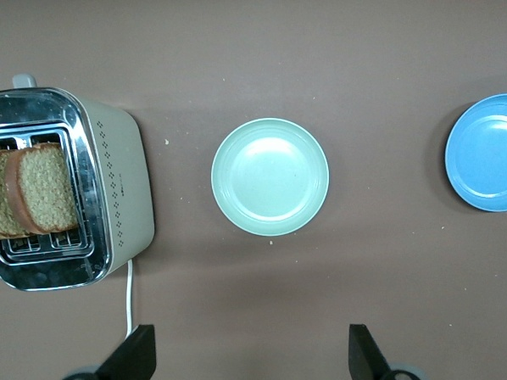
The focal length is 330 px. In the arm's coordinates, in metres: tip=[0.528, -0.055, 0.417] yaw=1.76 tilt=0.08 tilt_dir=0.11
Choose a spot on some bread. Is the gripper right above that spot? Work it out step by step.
Bread: pixel (10, 228)
Going straight down, the gripper lands at: (269, 202)
Offset right in the picture ≈ -0.308 m
Offset up in the picture ≈ 0.003 m
Picture right, in the arm's axes = (cos(yaw), sin(yaw)) = (cos(1.76), sin(1.76)) = (-0.188, 0.982)
Picture up, in the arm's axes = (-sin(yaw), cos(yaw)) = (-0.982, -0.188)
Move = offset right × picture right + offset up × picture up = -0.308 × (-0.188, 0.982) + 0.003 × (-0.982, -0.188) = (0.055, -0.303) m
New position = tip + move = (0.528, -0.055) + (0.055, -0.303) = (0.583, -0.358) m
Distance to move = √(0.055² + (-0.303)²) = 0.308 m
Lined up (within 0.02 m)? 0.308 ≥ 0.02, so no
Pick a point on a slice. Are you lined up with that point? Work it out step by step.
Slice: pixel (40, 197)
Going straight down, the gripper lands at: (269, 202)
Offset right in the picture ≈ -0.260 m
Offset up in the picture ≈ 0.042 m
Picture right, in the arm's axes = (cos(yaw), sin(yaw)) = (cos(1.76), sin(1.76)) = (-0.188, 0.982)
Picture up, in the arm's axes = (-sin(yaw), cos(yaw)) = (-0.982, -0.188)
Move = offset right × picture right + offset up × picture up = -0.260 × (-0.188, 0.982) + 0.042 × (-0.982, -0.188) = (0.008, -0.263) m
New position = tip + move = (0.528, -0.055) + (0.008, -0.263) = (0.536, -0.318) m
Distance to move = √(0.008² + (-0.263)²) = 0.263 m
Lined up (within 0.02 m)? 0.263 ≥ 0.02, so no
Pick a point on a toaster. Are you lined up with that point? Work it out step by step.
Toaster: pixel (98, 137)
Going straight down, the gripper lands at: (269, 202)
Offset right in the picture ≈ -0.211 m
Offset up in the picture ≈ 0.110 m
Picture right, in the arm's axes = (cos(yaw), sin(yaw)) = (cos(1.76), sin(1.76)) = (-0.188, 0.982)
Picture up, in the arm's axes = (-sin(yaw), cos(yaw)) = (-0.982, -0.188)
Move = offset right × picture right + offset up × picture up = -0.211 × (-0.188, 0.982) + 0.110 × (-0.982, -0.188) = (-0.068, -0.228) m
New position = tip + move = (0.528, -0.055) + (-0.068, -0.228) = (0.460, -0.283) m
Distance to move = √((-0.068)² + (-0.228)²) = 0.238 m
Lined up (within 0.02 m)? 0.238 ≥ 0.02, so no
